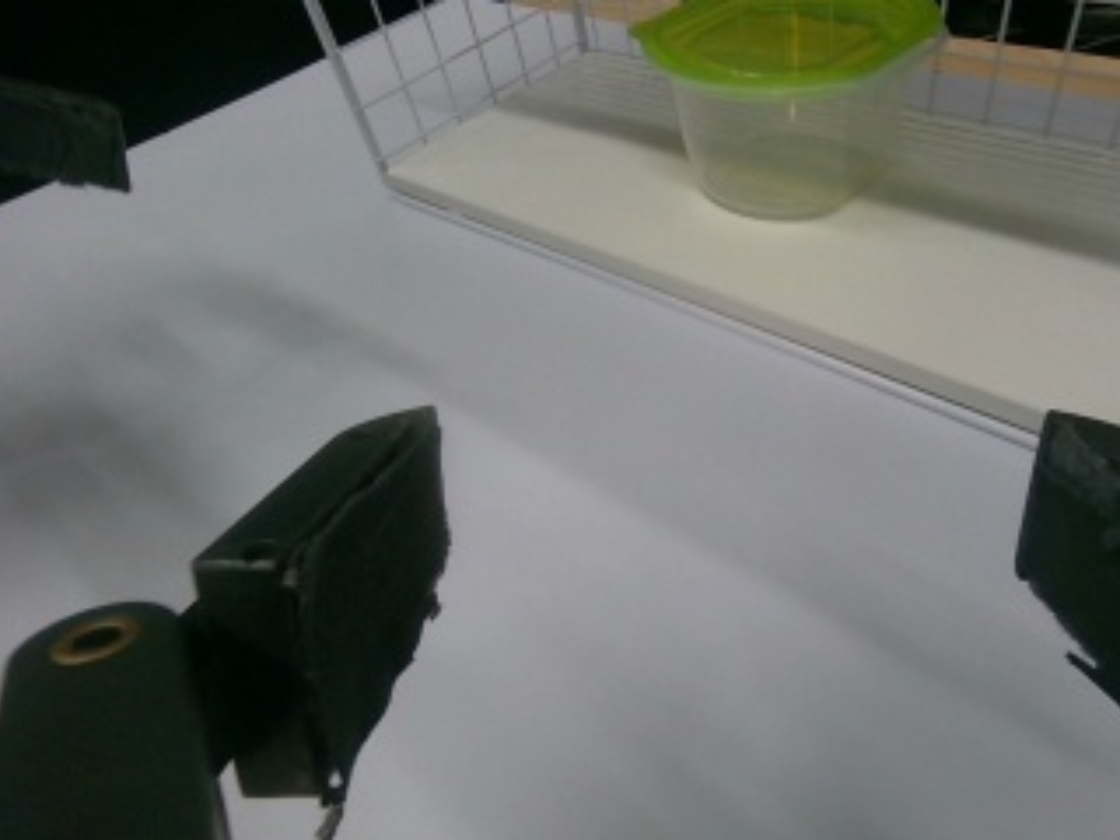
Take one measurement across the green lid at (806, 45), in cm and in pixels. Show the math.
Physical span ≈ 9.8 cm
Edges: (642, 45), (925, 45)
Apparent span = 925 - 642 = 283 px
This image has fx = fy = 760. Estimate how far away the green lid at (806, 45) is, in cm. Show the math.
Depth = focal length × physical span / apparent span = 760 × 9.8 / 283 = 26.3 cm
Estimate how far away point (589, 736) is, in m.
0.183
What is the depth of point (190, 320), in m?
0.331
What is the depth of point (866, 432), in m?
0.238
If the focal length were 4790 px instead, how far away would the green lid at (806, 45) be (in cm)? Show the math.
Depth = focal length × physical span / apparent span = 4790 × 9.8 / 283 = 165.9 cm
